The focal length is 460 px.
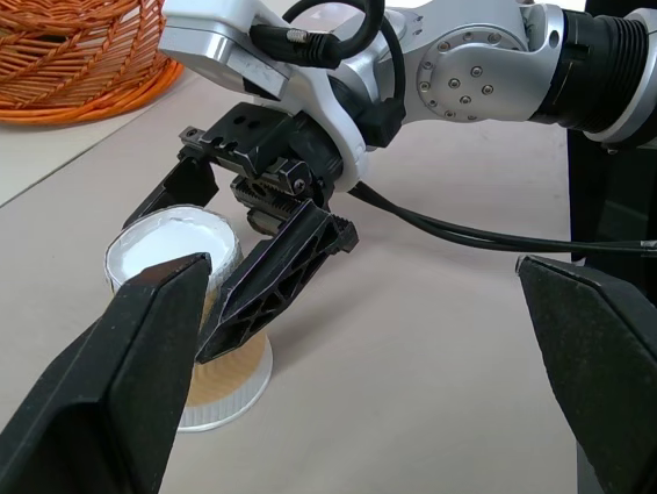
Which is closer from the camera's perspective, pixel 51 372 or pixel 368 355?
pixel 51 372

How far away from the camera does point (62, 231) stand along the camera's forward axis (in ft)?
0.990

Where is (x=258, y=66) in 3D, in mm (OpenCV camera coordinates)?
(-26, -68, 171)

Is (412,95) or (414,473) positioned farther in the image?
(412,95)

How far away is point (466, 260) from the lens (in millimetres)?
293

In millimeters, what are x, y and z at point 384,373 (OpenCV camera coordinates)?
(29, 64, 234)

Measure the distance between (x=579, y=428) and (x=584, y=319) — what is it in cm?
2.0

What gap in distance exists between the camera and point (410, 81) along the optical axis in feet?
0.773

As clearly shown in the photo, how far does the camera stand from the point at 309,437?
208mm

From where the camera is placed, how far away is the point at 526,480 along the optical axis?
0.644 ft

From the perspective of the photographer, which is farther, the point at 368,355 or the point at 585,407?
the point at 368,355

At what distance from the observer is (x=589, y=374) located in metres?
0.078

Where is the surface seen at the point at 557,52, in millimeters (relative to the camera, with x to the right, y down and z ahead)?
(110, -93, 217)

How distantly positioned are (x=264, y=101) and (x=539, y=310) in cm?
16.0

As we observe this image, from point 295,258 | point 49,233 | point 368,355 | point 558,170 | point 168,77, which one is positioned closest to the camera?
point 295,258

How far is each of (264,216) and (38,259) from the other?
0.519 feet

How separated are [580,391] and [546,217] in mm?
277

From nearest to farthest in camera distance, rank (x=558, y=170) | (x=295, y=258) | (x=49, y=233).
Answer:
(x=295, y=258) < (x=49, y=233) < (x=558, y=170)

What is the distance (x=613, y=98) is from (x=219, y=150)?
197mm

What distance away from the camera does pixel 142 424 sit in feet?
0.221

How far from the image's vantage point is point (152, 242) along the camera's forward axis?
17.6 centimetres

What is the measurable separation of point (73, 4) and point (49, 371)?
43.4 cm

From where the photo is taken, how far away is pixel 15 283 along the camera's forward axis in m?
0.268
